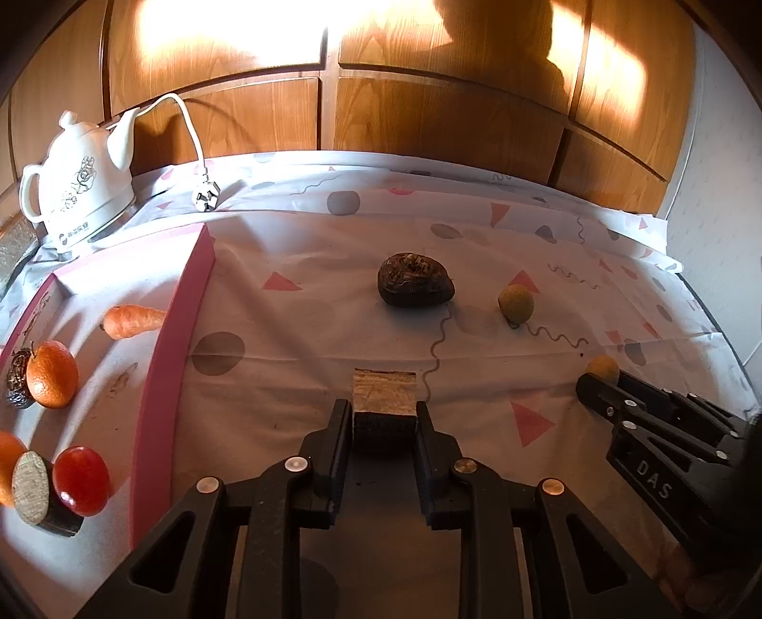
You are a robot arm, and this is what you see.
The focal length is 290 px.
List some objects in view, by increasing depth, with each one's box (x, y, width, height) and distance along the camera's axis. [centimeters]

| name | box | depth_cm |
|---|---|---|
| dark wrinkled dried fruit | [378, 253, 77, 55] | 17.1 |
| white power plug | [192, 179, 28, 34] | 25.8 |

